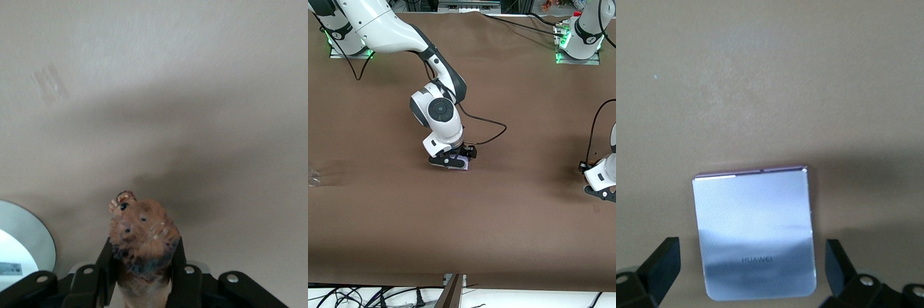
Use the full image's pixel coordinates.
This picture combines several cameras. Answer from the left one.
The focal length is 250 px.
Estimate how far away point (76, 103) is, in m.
0.21
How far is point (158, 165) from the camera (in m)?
0.23
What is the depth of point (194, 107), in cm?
21.7
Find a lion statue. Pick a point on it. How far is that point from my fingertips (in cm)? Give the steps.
Where the fingertips would meet: at (144, 250), depth ≈ 16.4 cm
Lion statue: at (143, 240), depth ≈ 13.1 cm
Ahead = object depth − fingertip depth = 13.1 − 16.4 = -3.3 cm
Right of the fingertips ≈ 0.2 cm
Down from the fingertips ≈ -1.8 cm
Distance = √(ahead² + right² + down²) = √((-3.3)² + 0.2² + (-1.8)²) = 3.8 cm
